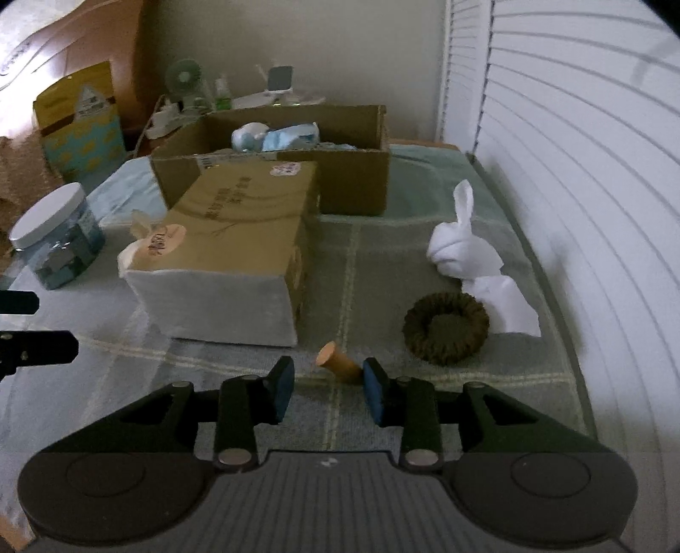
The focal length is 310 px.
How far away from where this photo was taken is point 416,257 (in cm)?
23.1

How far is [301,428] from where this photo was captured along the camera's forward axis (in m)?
0.15

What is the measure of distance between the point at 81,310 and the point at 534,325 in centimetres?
33.7

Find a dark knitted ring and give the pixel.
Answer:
(446, 334)

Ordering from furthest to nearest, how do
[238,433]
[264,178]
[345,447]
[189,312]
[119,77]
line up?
1. [119,77]
2. [264,178]
3. [189,312]
4. [345,447]
5. [238,433]

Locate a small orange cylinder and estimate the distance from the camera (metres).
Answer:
(337, 364), 0.154 metres

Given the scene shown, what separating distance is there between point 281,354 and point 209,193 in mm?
117

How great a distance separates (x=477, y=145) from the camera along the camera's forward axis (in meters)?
0.40

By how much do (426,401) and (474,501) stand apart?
0.136 ft

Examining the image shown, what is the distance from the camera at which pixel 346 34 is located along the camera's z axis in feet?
2.21

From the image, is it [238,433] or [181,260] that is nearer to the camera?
[238,433]

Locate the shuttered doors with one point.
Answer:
(595,169)

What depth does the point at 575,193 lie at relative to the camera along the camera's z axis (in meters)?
0.18

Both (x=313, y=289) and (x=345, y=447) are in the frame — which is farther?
(x=313, y=289)

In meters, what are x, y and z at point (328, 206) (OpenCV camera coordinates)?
(0.000, -0.076, 0.273)

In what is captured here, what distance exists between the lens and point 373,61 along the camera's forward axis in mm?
724

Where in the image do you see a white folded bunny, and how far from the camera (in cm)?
(460,251), 17.8 cm

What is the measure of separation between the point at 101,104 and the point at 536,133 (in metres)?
0.98

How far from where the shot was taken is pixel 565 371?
156 mm

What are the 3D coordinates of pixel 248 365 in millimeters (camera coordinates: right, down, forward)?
(-47, 42, 176)

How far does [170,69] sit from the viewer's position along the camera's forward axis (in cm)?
59.1
